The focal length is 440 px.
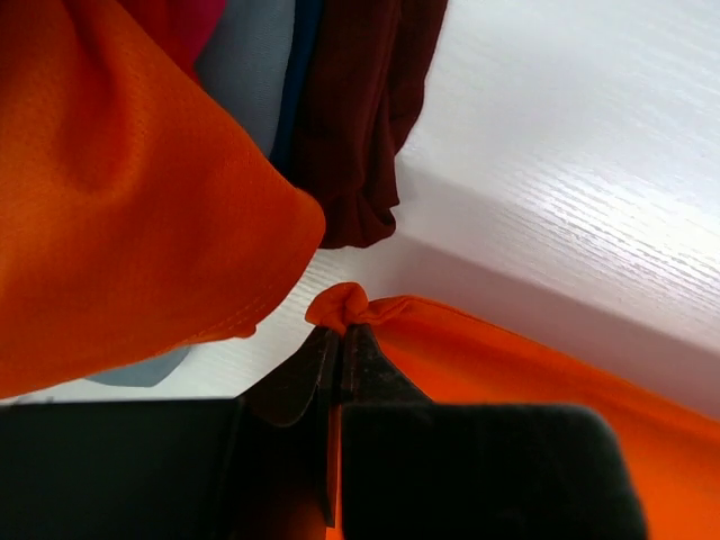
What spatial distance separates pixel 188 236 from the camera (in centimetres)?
9.0

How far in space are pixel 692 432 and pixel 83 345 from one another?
0.810ft

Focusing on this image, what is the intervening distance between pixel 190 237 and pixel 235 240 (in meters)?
0.01

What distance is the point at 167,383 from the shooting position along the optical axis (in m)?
0.25

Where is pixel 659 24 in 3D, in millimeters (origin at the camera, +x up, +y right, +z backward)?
(93, 110, -161)

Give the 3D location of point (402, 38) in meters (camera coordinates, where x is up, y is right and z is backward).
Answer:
(0.090, 0.015, -0.165)

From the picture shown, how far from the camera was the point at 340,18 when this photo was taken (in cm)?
14.9

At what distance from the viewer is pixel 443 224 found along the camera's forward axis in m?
0.20

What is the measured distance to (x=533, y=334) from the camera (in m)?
0.21

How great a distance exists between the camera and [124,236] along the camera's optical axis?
8.1 centimetres

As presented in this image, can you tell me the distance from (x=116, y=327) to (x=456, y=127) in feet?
0.48

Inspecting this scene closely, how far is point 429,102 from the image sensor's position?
7.17 inches

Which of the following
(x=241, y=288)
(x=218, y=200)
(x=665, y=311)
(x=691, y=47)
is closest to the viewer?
(x=218, y=200)

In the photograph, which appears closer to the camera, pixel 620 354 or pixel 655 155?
pixel 655 155

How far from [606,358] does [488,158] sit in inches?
4.34

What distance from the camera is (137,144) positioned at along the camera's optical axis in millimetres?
72

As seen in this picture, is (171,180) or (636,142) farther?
(636,142)

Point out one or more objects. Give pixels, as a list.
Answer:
- pinched cloth (338, 306)
